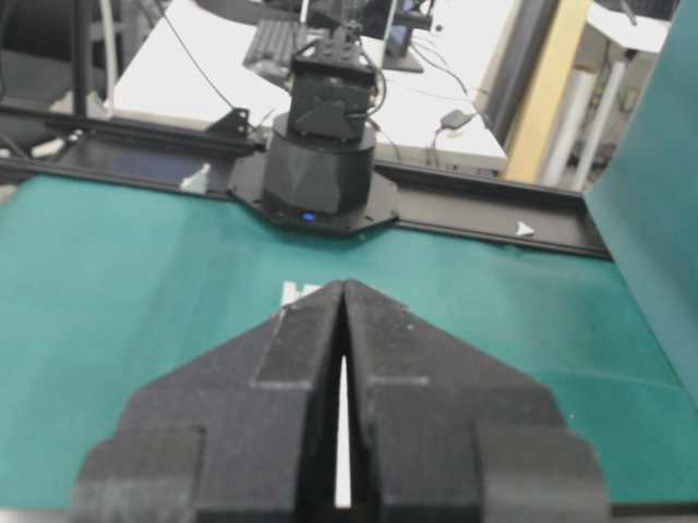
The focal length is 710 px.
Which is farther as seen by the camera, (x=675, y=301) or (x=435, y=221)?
(x=435, y=221)

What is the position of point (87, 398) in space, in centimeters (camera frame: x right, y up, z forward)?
(-18.1, -9.0, 50.0)

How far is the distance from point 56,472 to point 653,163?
63.0 centimetres

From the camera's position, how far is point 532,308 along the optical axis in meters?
0.713

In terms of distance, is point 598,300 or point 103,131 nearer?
point 598,300

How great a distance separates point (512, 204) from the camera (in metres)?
0.928

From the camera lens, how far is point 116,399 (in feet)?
1.653

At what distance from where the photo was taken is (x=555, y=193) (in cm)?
94.3

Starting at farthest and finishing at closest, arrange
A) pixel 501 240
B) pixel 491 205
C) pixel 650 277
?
pixel 491 205, pixel 501 240, pixel 650 277

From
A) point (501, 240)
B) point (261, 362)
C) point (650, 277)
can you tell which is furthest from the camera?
point (501, 240)

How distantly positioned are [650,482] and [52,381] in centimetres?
45.0

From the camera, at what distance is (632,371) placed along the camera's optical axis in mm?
658

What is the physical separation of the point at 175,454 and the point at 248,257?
0.624 meters

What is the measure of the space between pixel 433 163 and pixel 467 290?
440mm

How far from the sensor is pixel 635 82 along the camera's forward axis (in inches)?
119.31

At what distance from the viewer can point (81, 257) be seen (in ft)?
2.096

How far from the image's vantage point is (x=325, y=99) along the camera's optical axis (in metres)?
0.664

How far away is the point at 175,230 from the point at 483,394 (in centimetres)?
65.1

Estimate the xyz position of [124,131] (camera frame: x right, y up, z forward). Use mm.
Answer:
(-271, 174, 877)

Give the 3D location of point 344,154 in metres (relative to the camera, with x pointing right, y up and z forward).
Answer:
(0.000, 0.116, 0.701)

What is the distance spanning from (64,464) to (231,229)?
330 millimetres

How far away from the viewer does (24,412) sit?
480 mm

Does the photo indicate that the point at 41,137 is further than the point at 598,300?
Yes
